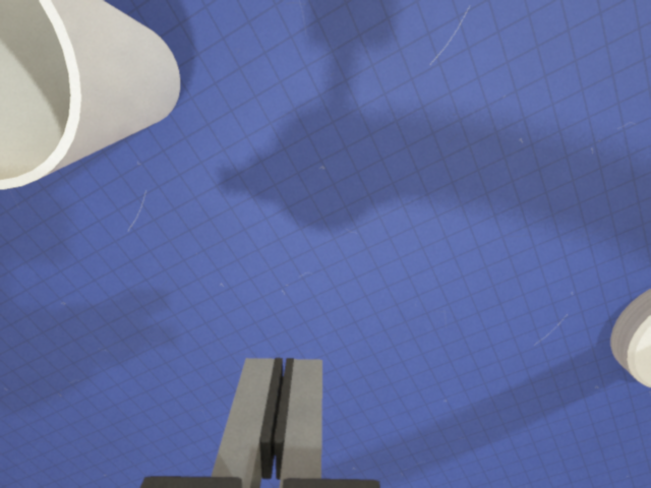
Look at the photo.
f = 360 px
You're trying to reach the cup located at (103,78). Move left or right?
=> Left.
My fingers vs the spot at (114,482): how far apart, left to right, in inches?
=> Left by 7.6 in.
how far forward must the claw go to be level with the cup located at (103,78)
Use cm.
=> Roughly 5.2 cm.
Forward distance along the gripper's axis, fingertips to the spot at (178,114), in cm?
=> Roughly 14.8 cm.
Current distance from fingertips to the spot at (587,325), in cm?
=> Roughly 26.9 cm.
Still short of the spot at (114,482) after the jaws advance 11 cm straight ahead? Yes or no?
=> Yes.
